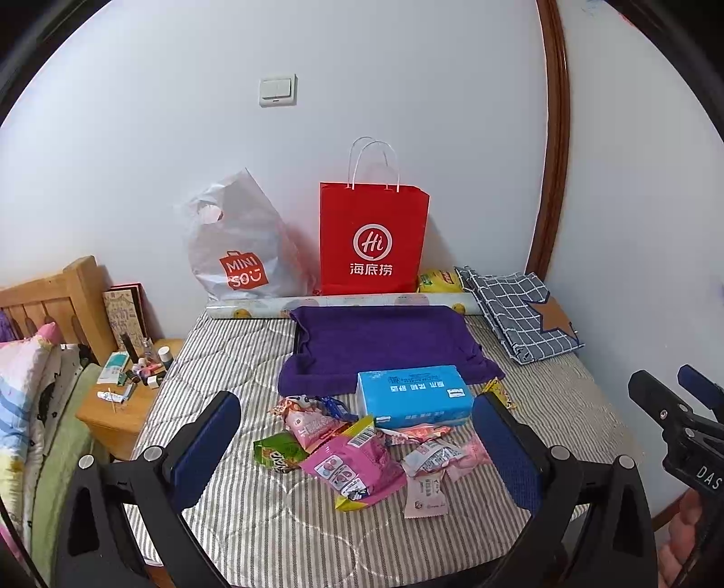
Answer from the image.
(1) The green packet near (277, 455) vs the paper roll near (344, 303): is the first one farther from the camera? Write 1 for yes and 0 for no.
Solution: 0
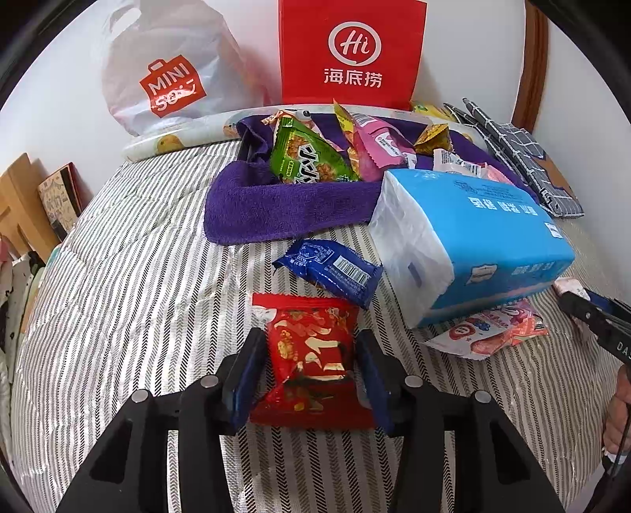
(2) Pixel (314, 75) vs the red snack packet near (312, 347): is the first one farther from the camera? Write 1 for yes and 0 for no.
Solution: 1
